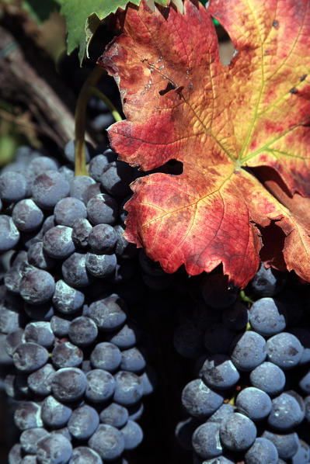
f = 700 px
How far away does the vine stem seen at 81,116 sit from the point where this was shot, in cm? Format: JSON Answer: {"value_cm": 27.0}
teleop here, will the single grape seen at 200,399 fit between the pads at 3 centimeters open? Format: JSON Answer: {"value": true}
